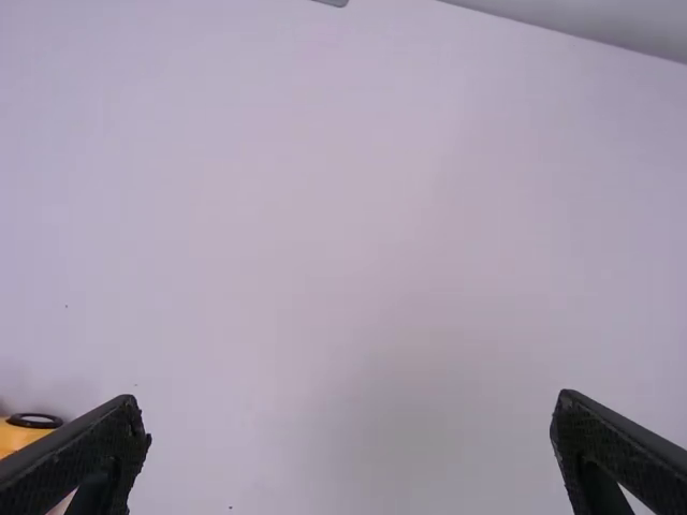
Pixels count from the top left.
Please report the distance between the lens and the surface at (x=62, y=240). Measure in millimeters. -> approx. 291 mm
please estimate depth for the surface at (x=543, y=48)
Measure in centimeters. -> approx. 31.8 cm
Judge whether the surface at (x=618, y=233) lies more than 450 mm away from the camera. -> no
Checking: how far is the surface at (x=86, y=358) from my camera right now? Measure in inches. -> approx. 10.5 in
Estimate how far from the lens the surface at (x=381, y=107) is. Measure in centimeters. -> approx. 30.8 cm
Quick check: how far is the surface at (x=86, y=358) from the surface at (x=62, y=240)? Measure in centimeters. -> approx. 8.6 cm
